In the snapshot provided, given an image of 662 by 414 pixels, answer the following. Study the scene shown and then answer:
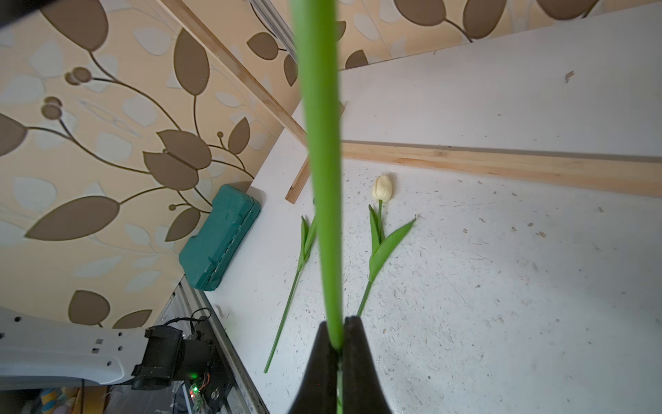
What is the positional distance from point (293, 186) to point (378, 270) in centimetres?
29.0

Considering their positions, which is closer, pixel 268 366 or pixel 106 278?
pixel 268 366

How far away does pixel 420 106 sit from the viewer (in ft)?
1.478

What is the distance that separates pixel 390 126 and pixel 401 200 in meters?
0.168

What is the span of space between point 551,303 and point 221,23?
0.858m

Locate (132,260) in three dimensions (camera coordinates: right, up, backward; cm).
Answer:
(-54.7, -14.4, -62.0)

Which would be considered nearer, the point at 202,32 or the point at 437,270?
the point at 437,270

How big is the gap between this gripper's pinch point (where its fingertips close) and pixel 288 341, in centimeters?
35.8

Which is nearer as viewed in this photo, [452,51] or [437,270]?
[437,270]

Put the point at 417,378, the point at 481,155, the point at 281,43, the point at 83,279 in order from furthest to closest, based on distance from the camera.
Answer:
1. the point at 281,43
2. the point at 83,279
3. the point at 481,155
4. the point at 417,378

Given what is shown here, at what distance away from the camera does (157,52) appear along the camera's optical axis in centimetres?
55.6

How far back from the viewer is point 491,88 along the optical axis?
38.0 cm

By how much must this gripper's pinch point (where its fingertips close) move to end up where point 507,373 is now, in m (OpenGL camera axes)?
(0.171, -0.109, -0.137)

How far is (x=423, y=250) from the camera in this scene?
33.0 cm

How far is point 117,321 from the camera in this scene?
62.9cm

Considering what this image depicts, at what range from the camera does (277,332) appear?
41.5 centimetres

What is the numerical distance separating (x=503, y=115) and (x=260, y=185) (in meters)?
0.587

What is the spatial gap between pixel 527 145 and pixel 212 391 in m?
0.637

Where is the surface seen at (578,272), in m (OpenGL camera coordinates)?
(0.244, -0.066, -0.233)

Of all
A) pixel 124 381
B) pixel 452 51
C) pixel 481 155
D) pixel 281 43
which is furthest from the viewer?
pixel 281 43

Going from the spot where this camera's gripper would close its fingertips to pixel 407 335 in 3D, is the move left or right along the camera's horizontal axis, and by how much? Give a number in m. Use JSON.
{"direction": "right", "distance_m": 0.091}

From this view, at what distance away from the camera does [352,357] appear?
0.076 m

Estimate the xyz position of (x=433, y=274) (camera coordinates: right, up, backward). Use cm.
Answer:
(13.0, -8.9, -31.0)

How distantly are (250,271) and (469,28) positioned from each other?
64.6 cm

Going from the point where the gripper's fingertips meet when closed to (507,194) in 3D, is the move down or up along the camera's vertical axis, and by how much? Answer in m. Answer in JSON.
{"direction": "up", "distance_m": 0.060}

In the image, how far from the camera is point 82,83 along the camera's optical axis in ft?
1.611

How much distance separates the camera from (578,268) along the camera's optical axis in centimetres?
23.4
